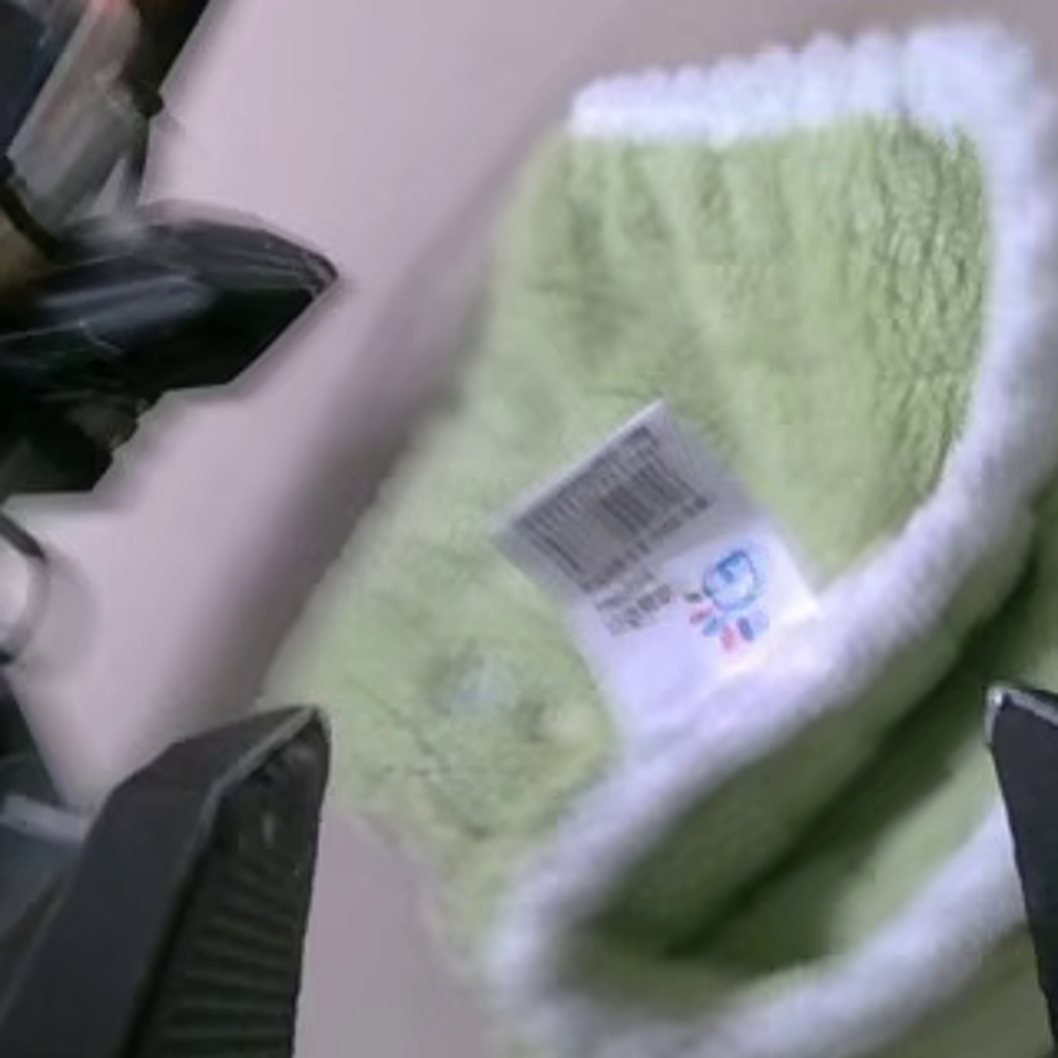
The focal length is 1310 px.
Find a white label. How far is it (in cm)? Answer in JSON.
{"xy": [655, 552], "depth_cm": 18.1}
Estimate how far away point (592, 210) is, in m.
0.200
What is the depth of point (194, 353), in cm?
21.8
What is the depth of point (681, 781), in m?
0.137
